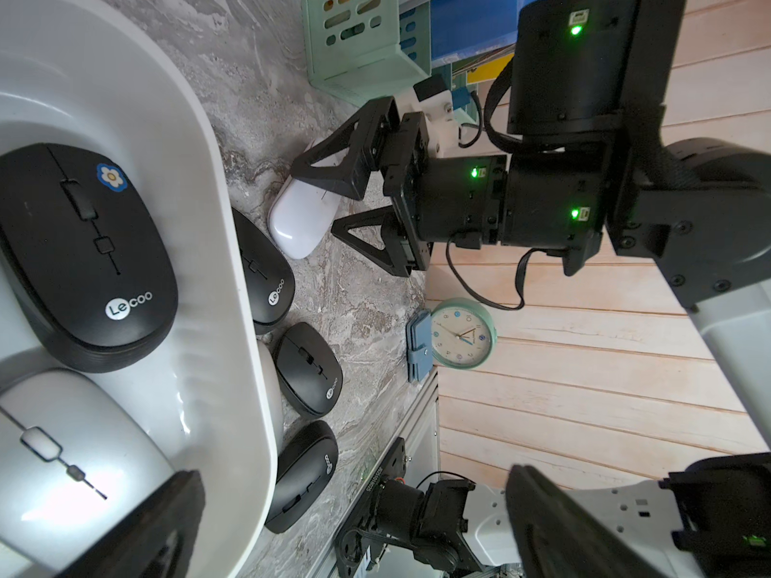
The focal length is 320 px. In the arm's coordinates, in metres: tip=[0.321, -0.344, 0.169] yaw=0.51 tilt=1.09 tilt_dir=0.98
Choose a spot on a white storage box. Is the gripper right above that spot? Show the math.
White storage box: pixel (219, 281)
Going straight down, the gripper lands at: (111, 393)
Error right in the picture ≈ 0.026 m
Error up in the picture ≈ 0.054 m
Picture right, in the arm's axes = (cos(yaw), sin(yaw)) = (cos(0.51), sin(0.51)) = (0.873, 0.488)
Picture up, in the arm's axes = (-sin(yaw), cos(yaw)) = (-0.488, 0.873)
Move = error right · picture right + error up · picture up = 0.026 · (0.873, 0.488) + 0.054 · (-0.488, 0.873) = (-0.004, 0.060) m
New position = tip + move = (0.321, -0.344) + (-0.004, 0.060) = (0.317, -0.284) m
Distance to move = √((-0.004)² + 0.060²) = 0.060 m
Lined up (within 0.02 m)? 0.060 ≥ 0.02, so no
